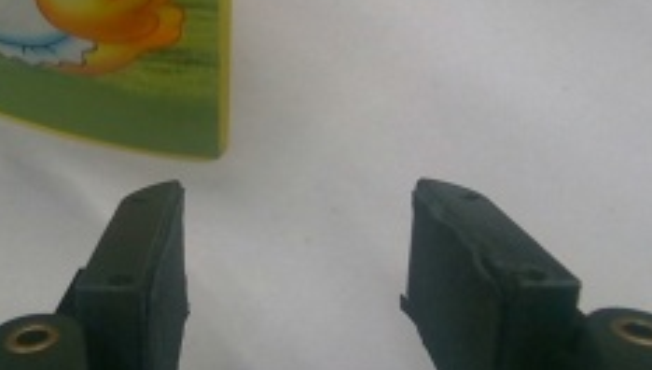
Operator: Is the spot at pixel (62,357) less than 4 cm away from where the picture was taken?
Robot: No.
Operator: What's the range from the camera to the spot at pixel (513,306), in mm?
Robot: ~74 mm.
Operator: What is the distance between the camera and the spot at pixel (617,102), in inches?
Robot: ~9 in.
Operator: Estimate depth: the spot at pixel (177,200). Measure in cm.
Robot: ~10 cm.
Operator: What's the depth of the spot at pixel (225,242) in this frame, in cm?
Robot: ~16 cm.
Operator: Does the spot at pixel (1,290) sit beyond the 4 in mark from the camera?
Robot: Yes.
